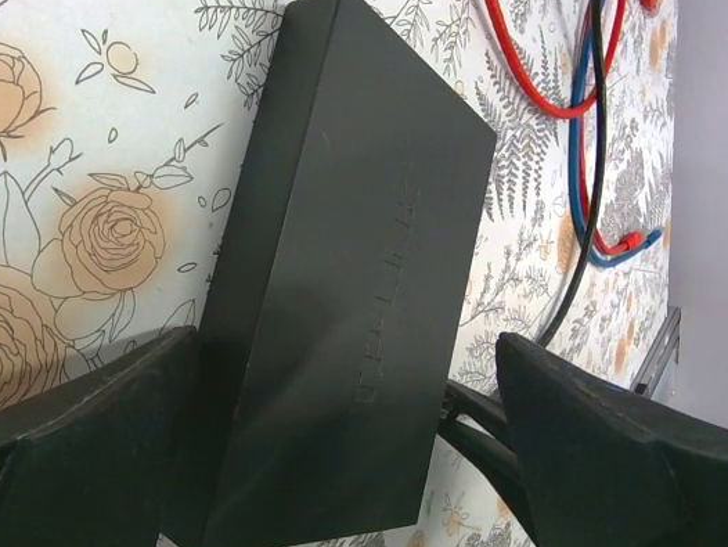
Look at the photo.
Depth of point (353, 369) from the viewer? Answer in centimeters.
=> 16.9
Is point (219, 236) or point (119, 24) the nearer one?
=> point (119, 24)
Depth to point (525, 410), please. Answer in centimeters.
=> 12.5
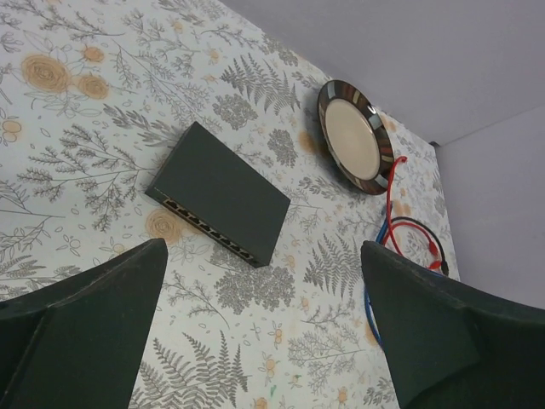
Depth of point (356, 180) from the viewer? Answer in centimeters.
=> 56.9
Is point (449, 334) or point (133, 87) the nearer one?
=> point (449, 334)
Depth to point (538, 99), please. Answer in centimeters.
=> 75.0
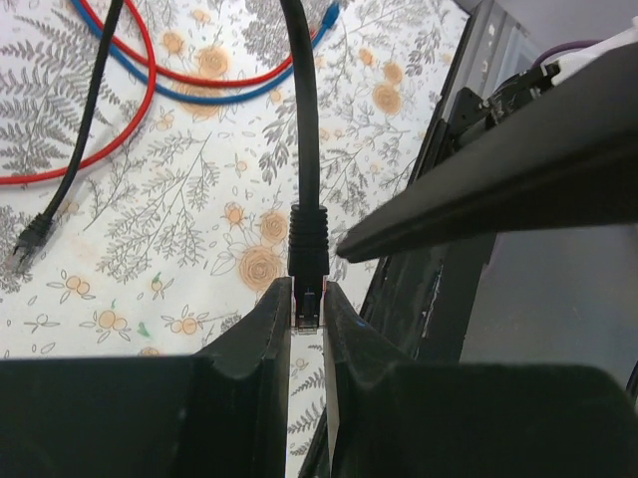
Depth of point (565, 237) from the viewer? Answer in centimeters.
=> 54.9
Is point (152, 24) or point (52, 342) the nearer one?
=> point (52, 342)
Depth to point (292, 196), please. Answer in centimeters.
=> 38.0
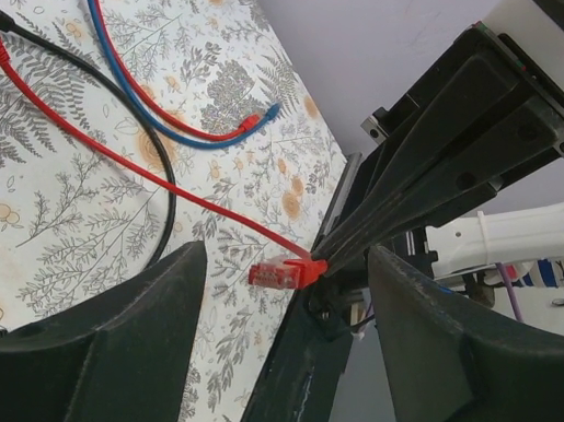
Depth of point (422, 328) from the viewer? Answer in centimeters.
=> 9.2
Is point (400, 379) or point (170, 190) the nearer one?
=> point (400, 379)
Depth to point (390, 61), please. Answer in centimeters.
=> 69.5
